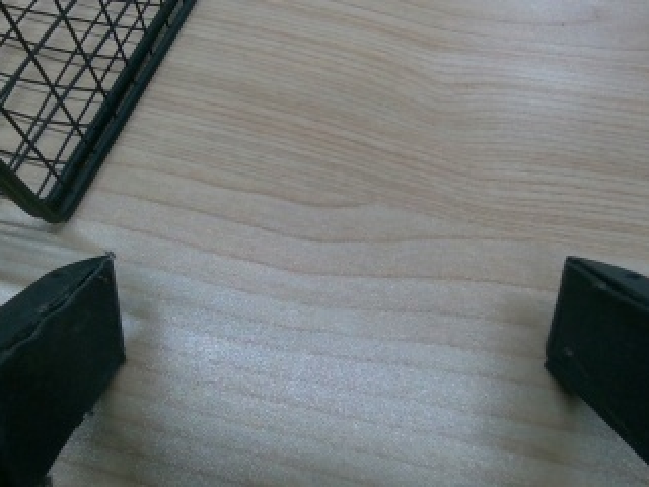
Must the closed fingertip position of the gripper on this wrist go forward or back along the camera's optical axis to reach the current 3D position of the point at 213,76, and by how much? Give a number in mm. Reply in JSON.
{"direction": "forward", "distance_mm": 19}

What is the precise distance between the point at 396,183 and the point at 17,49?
125mm

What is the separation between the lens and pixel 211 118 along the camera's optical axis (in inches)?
4.87

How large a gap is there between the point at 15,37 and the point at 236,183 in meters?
0.092

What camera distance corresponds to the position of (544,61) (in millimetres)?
141

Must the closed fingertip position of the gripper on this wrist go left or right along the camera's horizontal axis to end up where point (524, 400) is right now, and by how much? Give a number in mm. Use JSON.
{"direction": "right", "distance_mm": 40}

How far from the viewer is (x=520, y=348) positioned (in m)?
0.099

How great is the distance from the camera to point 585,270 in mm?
78

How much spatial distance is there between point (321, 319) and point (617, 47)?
0.431ft

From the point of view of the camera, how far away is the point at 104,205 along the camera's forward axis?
4.29 inches

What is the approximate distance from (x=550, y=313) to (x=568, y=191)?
0.036 m

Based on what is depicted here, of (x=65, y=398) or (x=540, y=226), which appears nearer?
(x=65, y=398)

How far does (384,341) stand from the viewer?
0.098 m

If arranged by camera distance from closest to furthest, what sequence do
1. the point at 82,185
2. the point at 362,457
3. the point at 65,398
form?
the point at 65,398 → the point at 362,457 → the point at 82,185

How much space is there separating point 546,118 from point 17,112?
0.152 metres

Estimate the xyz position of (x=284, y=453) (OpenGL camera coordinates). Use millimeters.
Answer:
(-8, -41, -86)

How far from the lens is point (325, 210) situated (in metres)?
0.112

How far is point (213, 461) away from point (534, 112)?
0.124m

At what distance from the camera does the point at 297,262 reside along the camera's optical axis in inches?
4.13

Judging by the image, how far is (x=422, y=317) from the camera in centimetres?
10.1

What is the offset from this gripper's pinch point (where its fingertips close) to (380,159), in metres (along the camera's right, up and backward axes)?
(0.014, 0.029, -0.008)

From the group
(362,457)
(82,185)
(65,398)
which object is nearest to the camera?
(65,398)

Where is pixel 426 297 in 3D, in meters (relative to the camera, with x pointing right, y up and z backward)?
(0.023, -0.012, -0.103)

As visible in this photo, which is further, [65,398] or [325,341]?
[325,341]

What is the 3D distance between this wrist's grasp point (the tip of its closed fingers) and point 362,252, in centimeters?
1.0

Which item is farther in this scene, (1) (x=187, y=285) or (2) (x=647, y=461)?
(1) (x=187, y=285)

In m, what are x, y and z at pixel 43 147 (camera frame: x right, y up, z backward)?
(-0.078, 0.027, -0.116)
